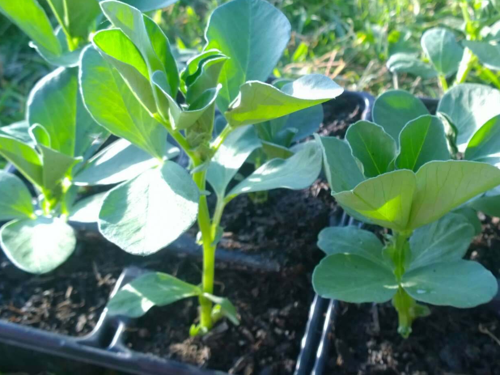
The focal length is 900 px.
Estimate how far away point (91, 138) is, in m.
0.364
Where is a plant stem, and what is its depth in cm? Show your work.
Location: (206, 254)
Opposite edges: (202, 170), (207, 330)
Apparent size = sqrt((207 - 202)**2 + (330 - 170)**2) = 160 px
True size ~ 6.2 cm
Depth = focal length * true size / apparent size = 900 * 6.2 / 160 = 34.9 cm
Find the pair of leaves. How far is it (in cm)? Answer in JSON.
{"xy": [403, 188], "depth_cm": 28.7}
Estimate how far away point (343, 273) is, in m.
0.325
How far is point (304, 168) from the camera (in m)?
0.326
